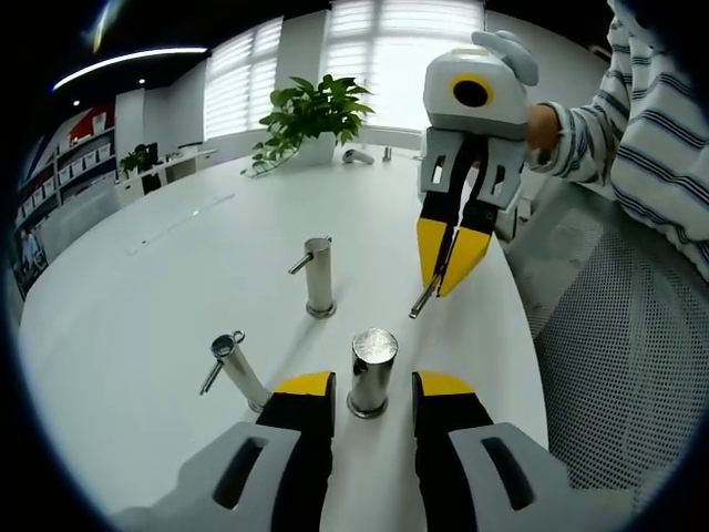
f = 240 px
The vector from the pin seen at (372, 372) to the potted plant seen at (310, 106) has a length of 84 cm.
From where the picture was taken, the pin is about 9 cm away.
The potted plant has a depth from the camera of 64 cm.
